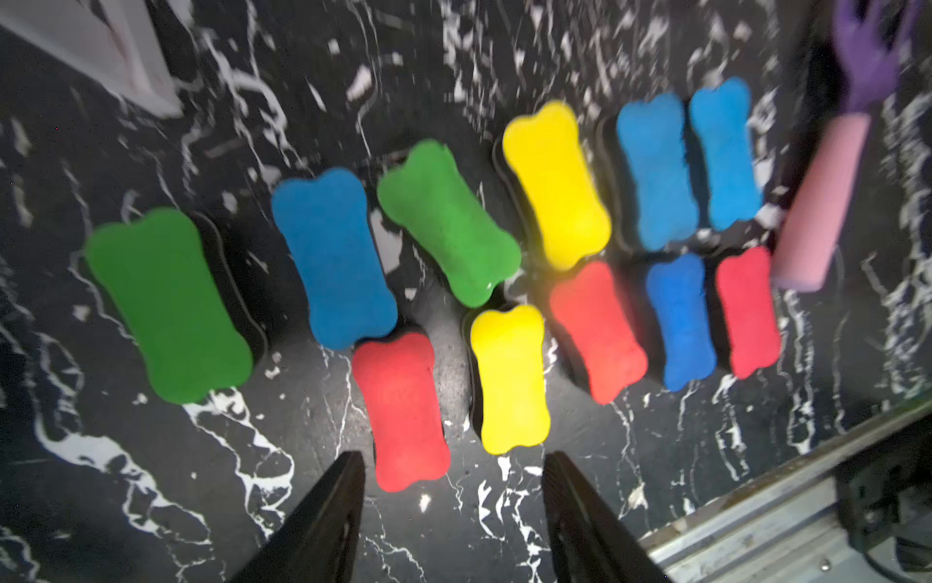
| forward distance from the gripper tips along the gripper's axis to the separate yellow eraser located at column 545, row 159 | 10.2 cm |
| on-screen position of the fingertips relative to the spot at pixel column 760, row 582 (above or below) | above |
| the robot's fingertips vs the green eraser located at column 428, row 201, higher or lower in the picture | lower |
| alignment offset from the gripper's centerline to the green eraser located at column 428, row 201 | left 1.2 cm, up 5.3 cm |
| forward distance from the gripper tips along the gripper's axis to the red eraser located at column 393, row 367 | 5.6 cm |
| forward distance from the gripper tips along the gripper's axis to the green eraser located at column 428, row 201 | 8.4 cm |
